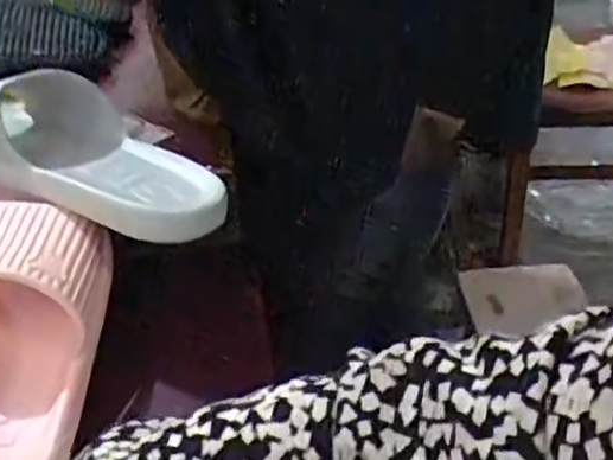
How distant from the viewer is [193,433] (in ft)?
1.093

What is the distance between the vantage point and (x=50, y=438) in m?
0.445

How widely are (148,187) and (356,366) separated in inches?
9.70

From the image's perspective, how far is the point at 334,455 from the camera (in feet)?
1.018

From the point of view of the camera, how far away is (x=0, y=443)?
1.471ft

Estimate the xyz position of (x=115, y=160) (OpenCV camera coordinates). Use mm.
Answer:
(-132, -48, 556)

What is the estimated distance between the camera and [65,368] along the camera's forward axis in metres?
0.473

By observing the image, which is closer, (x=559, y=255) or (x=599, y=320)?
(x=599, y=320)

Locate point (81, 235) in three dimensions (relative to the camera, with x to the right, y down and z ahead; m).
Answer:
(-0.144, 0.003, 0.514)

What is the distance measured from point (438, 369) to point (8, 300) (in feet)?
1.031

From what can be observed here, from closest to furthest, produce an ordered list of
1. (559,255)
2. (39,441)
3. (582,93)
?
(39,441), (582,93), (559,255)

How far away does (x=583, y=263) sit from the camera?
1.957 m

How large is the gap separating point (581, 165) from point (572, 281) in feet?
2.615

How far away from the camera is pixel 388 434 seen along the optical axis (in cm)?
30.6

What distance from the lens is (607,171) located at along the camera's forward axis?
1748 mm

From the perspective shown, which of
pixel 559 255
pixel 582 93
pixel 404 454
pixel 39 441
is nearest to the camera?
pixel 404 454

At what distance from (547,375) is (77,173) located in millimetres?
354

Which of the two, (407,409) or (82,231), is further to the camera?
(82,231)

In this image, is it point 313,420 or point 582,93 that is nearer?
point 313,420

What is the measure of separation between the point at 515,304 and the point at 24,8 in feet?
2.438

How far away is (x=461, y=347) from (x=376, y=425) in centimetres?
4.8

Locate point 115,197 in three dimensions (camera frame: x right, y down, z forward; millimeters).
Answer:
(-118, -20, 498)

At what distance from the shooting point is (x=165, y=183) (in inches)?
20.93
